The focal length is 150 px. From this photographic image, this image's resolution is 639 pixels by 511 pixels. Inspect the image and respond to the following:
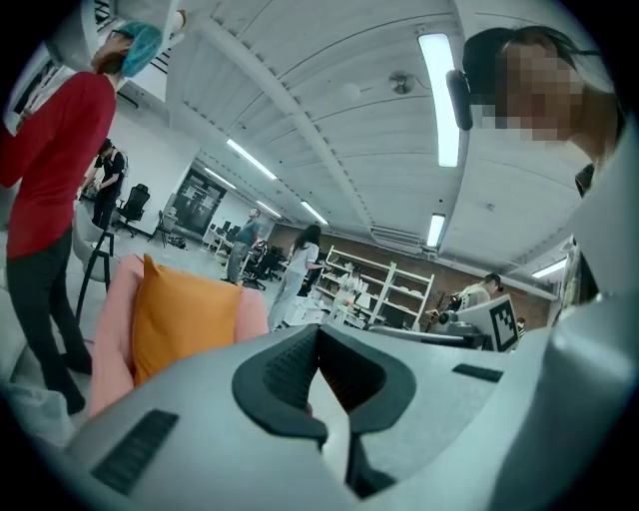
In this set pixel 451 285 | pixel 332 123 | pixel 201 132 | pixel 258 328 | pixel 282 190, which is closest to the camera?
pixel 258 328

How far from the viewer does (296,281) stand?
201.7 centimetres

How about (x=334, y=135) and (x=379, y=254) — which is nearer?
(x=334, y=135)

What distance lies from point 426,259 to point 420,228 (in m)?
1.209

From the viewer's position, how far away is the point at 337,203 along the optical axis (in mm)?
3896

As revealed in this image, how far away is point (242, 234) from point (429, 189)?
361.1 cm

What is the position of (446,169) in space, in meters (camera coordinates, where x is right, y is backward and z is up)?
(1.708, -1.484, 1.120)

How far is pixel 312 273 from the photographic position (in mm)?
4759

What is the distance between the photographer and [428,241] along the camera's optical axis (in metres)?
2.724

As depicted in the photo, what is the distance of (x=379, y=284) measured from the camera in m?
4.045

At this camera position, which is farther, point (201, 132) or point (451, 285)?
point (451, 285)

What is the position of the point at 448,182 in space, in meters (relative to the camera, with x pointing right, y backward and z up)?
(1.880, -1.648, 1.027)

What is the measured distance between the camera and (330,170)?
2396 mm

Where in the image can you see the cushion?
(184,320)

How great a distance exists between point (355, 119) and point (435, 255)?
12.101 ft

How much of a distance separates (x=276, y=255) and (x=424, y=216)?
3527mm

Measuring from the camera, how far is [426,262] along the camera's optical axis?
149.13 inches

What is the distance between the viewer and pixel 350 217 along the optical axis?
4.405 meters
